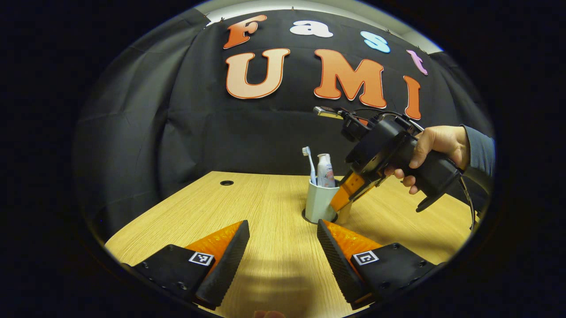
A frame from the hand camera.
**Question:** Could you estimate how far the spot at pixel <303, 88> is from the camera?
**Answer:** 53.4 centimeters.

**Question:** Check whether the distance from the camera to the spot at pixel <173, 111> is below 30 centimeters.
**Answer:** No.

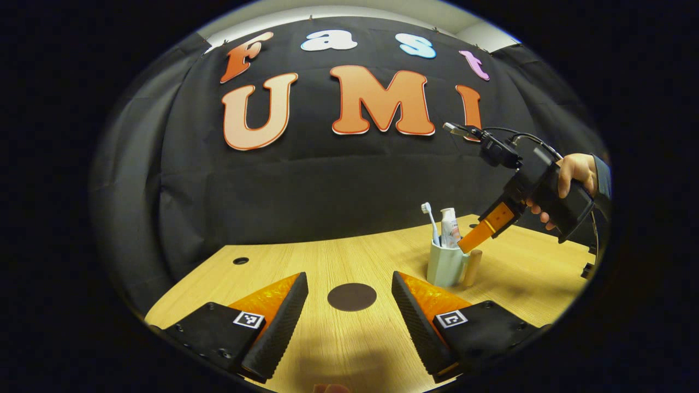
**Question:** Could you estimate how far the spot at pixel <424, 305> is from the camera?
**Answer:** 8.5 centimeters.

**Question:** Check whether the distance from the camera to the spot at pixel <422, 255> is below 20 centimeters.
**Answer:** No.

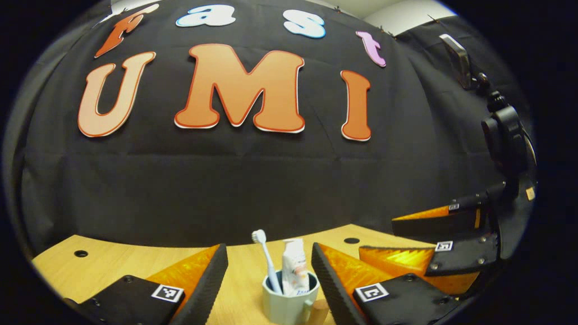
**Question:** Could you estimate how far the spot at pixel <370, 183> is from the camera?
**Answer:** 69.1 centimeters.

**Question:** Check whether the distance from the camera to the spot at pixel <132, 160> is below 20 centimeters.
**Answer:** No.

